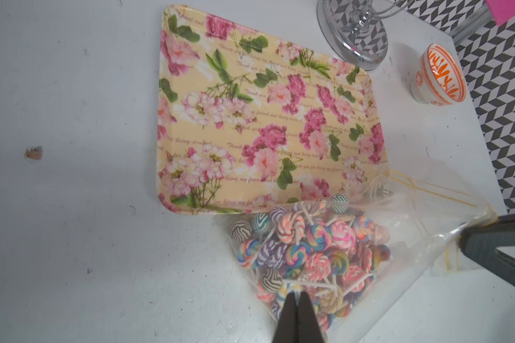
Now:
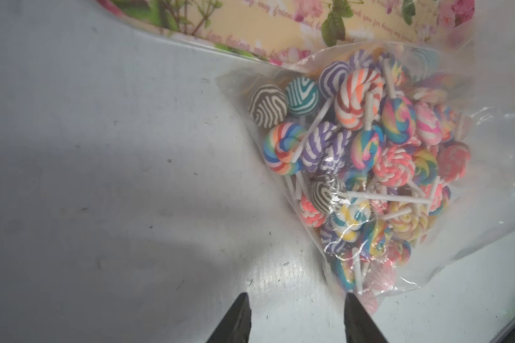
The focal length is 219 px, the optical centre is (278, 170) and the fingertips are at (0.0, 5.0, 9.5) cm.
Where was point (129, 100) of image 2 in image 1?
[174, 243]
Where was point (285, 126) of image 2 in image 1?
[248, 241]
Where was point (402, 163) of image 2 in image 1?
[322, 265]
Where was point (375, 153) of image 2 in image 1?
[303, 257]
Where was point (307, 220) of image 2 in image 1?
[261, 297]
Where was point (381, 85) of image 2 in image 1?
[303, 220]
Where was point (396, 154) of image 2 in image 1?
[320, 258]
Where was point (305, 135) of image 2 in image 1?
[260, 247]
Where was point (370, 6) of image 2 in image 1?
[307, 159]
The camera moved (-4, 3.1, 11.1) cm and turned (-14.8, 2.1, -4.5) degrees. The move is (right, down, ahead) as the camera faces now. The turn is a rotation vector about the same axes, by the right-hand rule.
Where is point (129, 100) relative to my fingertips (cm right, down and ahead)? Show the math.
Same point in image 1: (174, 243)
Lens distortion: small, but non-square pixels can throw off triangulation
Estimated depth ~ 9.9 cm
Right of the camera ~ -6.8 cm
Down from the camera ~ -3.0 cm
From the fingertips = (right, down, depth) - fingertips = (-6.8, -3.0, 9.9) - (0.0, 5.0, 9.5) = (-6.8, -8.0, 0.4) cm
Would the fingertips close on that exact spot? no
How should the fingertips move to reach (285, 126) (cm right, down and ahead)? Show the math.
Same point in image 1: (248, 241)
Lens distortion: small, but non-square pixels can throw off triangulation
Estimated depth ~ 11.5 cm
Right of the camera = (x - centre x) * depth / focal length = (285 - 278) * 11.5 / 219 = 0.4 cm
Down from the camera = (y - centre y) * depth / focal length = (126 - 170) * 11.5 / 219 = -2.3 cm
From the fingertips = (right, down, depth) - fingertips = (0.4, -2.3, 11.5) - (0.0, 5.0, 9.5) = (0.4, -7.3, 2.0) cm
Would the fingertips close on that exact spot? no
